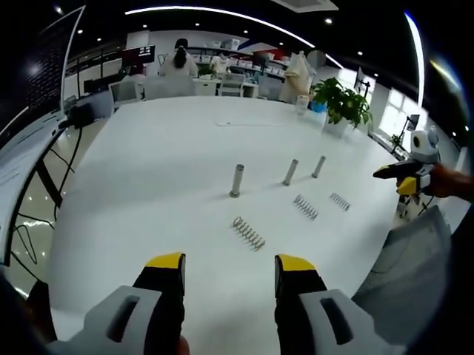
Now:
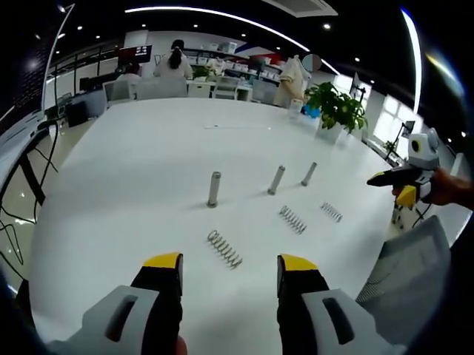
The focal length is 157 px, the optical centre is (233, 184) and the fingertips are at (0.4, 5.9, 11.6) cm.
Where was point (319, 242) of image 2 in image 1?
[329, 229]
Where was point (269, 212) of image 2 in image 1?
[285, 201]
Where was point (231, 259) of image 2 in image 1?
[254, 241]
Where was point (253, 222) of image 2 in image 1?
[272, 210]
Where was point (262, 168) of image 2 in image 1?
[275, 162]
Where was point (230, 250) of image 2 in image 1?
[253, 234]
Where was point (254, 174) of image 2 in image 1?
[269, 168]
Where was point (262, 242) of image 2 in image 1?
[280, 227]
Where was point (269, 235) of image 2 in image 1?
[285, 221]
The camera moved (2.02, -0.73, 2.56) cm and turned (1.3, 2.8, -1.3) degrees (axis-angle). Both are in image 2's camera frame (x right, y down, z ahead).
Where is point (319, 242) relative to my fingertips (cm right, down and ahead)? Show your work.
Same point in image 1: (329, 229)
Lens distortion: too large to triangulate
Estimated depth ~ 21.5 cm
Right of the camera ~ 14.1 cm
Down from the camera ~ 9.4 cm
From the fingertips = (right, down, depth) - fingertips = (14.1, 9.4, 21.5) - (0.4, 5.9, 11.6) = (13.7, 3.5, 9.9) cm
Would closing now pinch that exact spot? no
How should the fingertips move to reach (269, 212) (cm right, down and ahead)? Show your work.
Same point in image 1: (285, 201)
Lens distortion: small
Without the rotation = (285, 201) rotated by (-1.3, -2.8, 1.3) degrees = (276, 205)
Disparity in x = 276 - 269 = 7 px, too small to triangulate
Estimated depth ~ 24.9 cm
Right of the camera ~ 6.0 cm
Down from the camera ~ 4.6 cm
From the fingertips = (right, down, depth) - fingertips = (6.0, 4.6, 24.9) - (0.4, 5.9, 11.6) = (5.6, -1.3, 13.3) cm
Would closing now pinch that exact spot? no
